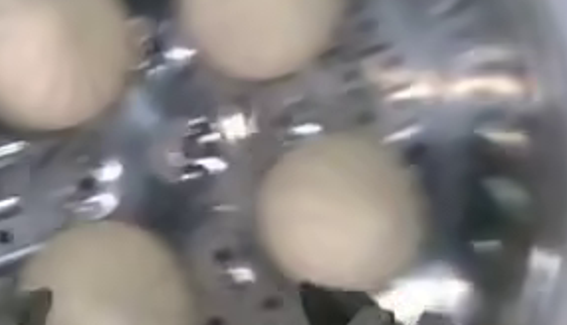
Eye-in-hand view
[request] distance camera the surface at (522, 129)
In cm, please. Format: JSON
[reply] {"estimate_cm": 30.6}
[request] Now find how far the can seen at (347, 124) is from the surface at (522, 320). In cm, please. Format: JSON
[reply] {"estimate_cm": null}
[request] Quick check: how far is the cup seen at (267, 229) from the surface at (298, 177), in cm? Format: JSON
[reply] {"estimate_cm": null}
[request] Point to the steamer, then give the depth in cm. Format: JSON
[reply] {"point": [197, 139], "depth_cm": 30.9}
[request] How far does the camera sit from the surface at (290, 226), in cm? Format: JSON
[reply] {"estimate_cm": 28.5}
